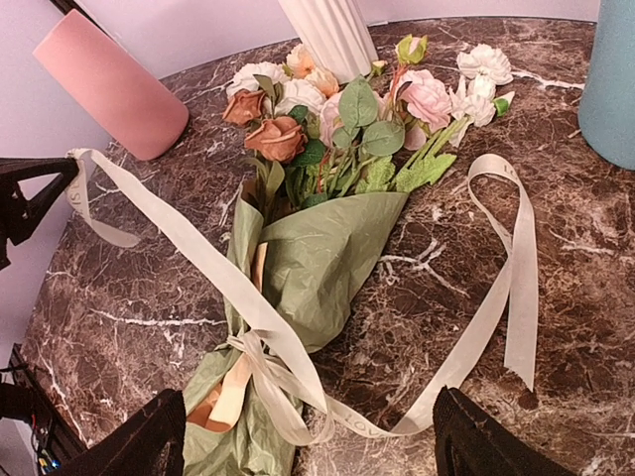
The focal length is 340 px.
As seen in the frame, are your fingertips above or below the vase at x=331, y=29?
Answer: In the frame, the fingertips are below the vase at x=331, y=29.
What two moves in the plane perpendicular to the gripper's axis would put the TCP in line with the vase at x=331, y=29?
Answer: To center the vase at x=331, y=29 on the tool axis, the gripper moves 24mm to the right and 156mm up.
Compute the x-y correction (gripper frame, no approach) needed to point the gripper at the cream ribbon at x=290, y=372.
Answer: The sideways and vertical offset from the gripper's axis to the cream ribbon at x=290, y=372 is 14mm to the left and 100mm down.
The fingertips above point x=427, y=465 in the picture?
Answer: Yes.
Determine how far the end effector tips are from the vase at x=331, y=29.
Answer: The gap between the jaw tips and the vase at x=331, y=29 is about 369mm.
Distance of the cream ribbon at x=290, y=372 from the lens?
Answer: Seen from the camera, the cream ribbon at x=290, y=372 lies at a depth of 232mm.
